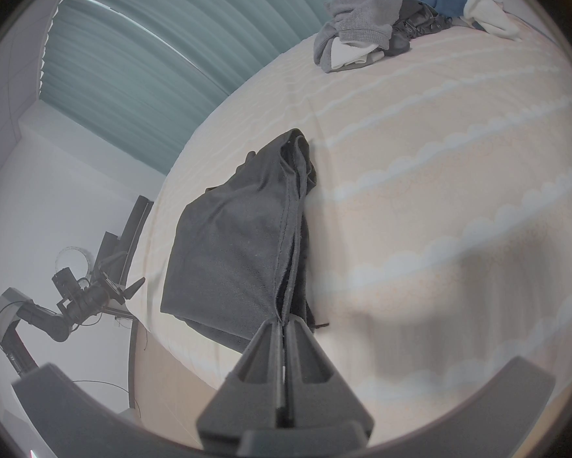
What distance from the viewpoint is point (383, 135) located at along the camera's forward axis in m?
0.142

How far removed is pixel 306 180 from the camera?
155 mm

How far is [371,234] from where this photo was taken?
0.116 m

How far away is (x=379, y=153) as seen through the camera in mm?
138

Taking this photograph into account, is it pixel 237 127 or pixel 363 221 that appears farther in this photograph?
pixel 237 127

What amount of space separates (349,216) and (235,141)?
0.358 metres

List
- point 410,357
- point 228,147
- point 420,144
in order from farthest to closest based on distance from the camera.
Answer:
point 228,147 → point 420,144 → point 410,357

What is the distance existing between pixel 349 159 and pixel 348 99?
12.1 cm

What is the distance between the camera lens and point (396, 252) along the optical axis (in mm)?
101

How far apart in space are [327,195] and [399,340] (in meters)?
0.126

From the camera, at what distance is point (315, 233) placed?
0.145m

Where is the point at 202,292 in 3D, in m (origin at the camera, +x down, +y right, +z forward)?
(0.075, -0.099, 0.180)

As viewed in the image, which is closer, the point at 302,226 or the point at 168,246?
the point at 302,226

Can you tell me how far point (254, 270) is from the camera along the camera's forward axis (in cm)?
14.8

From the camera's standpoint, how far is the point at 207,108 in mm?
1354

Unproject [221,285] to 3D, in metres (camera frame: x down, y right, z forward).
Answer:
(0.059, -0.067, 0.165)

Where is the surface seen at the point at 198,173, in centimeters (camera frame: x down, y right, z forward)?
(-17.2, -27.0, 46.9)

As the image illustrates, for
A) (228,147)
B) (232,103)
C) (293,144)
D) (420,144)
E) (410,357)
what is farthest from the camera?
(232,103)

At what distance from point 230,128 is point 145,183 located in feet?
7.593

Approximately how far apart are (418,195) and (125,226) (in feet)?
8.538

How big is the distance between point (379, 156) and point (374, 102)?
9.5 centimetres

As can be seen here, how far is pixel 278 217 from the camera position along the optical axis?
0.154 m
